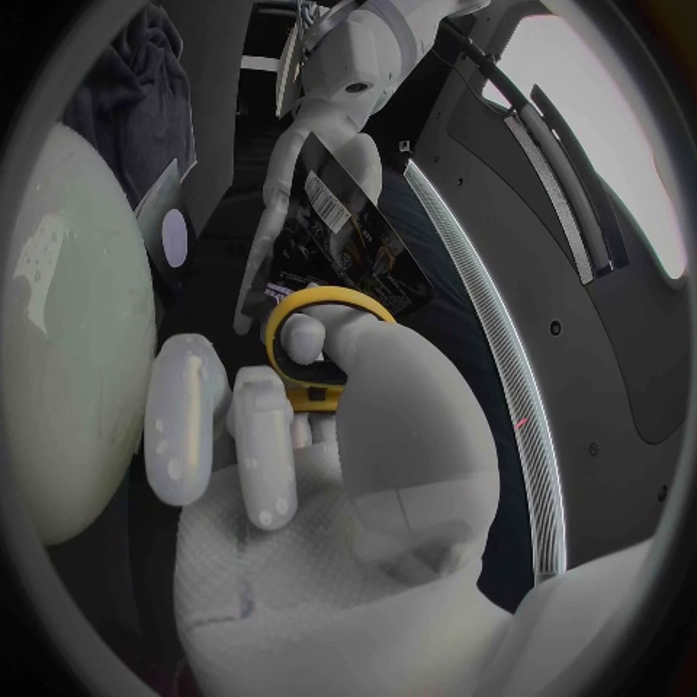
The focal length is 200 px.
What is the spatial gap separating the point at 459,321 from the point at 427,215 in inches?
49.01

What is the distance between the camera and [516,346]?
3.469ft

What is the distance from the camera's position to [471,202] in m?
1.392

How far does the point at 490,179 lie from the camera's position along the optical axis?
1.175 metres

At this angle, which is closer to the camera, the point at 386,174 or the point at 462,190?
the point at 462,190

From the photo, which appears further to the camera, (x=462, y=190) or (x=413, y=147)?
(x=413, y=147)

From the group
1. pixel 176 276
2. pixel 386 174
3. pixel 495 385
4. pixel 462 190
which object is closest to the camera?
pixel 176 276

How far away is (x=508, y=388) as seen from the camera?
3.572ft

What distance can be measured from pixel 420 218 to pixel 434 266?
0.650 meters

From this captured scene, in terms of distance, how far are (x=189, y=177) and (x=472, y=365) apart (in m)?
1.442

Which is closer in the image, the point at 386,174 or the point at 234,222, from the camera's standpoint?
the point at 234,222

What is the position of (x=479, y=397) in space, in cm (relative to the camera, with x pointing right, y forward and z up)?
(82.4, 101.1, -24.1)

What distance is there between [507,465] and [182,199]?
5.376 ft

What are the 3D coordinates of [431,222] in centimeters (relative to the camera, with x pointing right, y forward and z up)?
(96.5, 186.8, 109.2)

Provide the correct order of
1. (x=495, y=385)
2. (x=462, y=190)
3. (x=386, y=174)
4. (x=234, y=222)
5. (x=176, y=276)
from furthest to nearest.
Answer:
1. (x=386, y=174)
2. (x=462, y=190)
3. (x=495, y=385)
4. (x=234, y=222)
5. (x=176, y=276)

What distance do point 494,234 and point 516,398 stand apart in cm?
101.8

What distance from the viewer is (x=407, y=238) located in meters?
1.430

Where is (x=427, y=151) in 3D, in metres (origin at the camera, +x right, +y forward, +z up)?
(1.061, 1.890, 1.982)

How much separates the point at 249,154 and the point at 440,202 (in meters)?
1.907

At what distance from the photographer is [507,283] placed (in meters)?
1.120

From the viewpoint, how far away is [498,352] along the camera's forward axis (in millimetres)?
1193

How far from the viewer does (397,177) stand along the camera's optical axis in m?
2.180

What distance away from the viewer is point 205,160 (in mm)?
277
